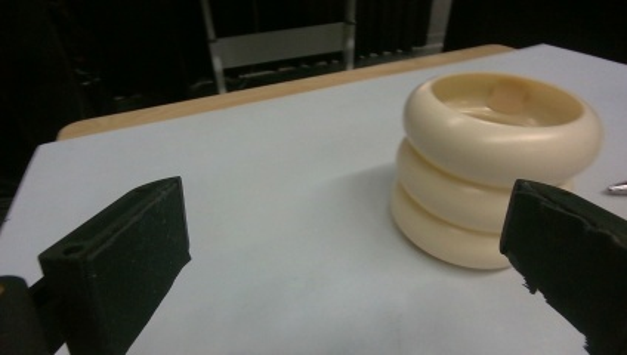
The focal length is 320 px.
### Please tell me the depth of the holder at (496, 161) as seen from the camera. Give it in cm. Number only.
15.5

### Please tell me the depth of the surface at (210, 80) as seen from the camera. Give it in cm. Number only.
202.3

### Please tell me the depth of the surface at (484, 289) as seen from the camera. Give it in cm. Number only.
19.5

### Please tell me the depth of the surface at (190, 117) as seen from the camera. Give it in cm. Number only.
38.8

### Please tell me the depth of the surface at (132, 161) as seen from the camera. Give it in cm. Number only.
31.5

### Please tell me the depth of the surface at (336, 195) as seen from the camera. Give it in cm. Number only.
26.7

